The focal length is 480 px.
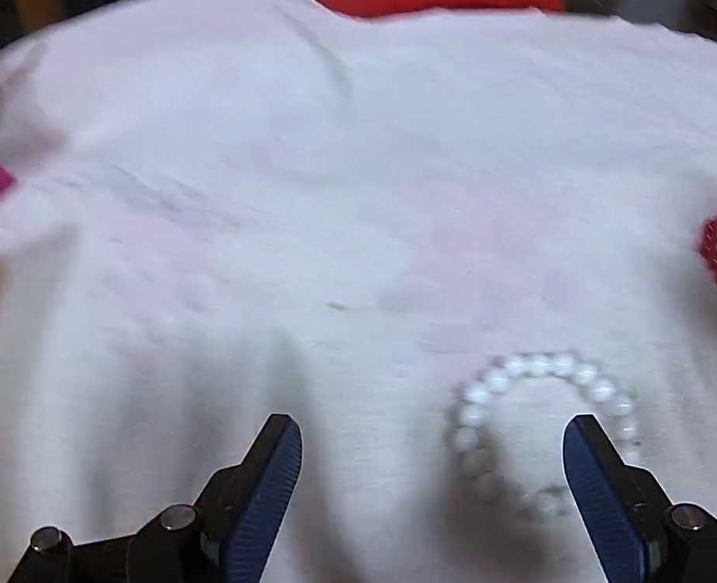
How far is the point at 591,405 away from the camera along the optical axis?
0.154 m

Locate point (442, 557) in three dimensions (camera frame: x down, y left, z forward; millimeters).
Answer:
(82, -24, 130)

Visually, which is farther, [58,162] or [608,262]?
[58,162]

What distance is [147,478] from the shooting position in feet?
0.521

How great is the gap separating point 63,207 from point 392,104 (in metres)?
0.251

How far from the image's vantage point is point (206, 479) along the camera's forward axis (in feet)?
0.519

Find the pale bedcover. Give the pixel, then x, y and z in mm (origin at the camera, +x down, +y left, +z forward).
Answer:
(289, 231), at (-30, 35, 241)

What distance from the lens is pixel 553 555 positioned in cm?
12.3

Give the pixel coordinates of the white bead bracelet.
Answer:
[543,435]

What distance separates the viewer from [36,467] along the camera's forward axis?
0.536ft

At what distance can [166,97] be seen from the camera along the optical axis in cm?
42.2

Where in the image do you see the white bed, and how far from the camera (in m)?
(352, 200), 0.249 m

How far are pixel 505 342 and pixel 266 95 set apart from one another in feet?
0.981

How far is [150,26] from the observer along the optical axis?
0.446 meters

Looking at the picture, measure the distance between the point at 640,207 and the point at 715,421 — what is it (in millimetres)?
126

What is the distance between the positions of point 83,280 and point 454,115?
10.01 inches

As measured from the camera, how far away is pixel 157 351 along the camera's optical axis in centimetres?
20.2

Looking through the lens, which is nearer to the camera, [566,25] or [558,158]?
[558,158]

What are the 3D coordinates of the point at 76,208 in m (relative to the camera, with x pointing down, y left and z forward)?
(-0.057, 0.200, 0.291)

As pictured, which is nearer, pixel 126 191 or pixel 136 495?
pixel 136 495
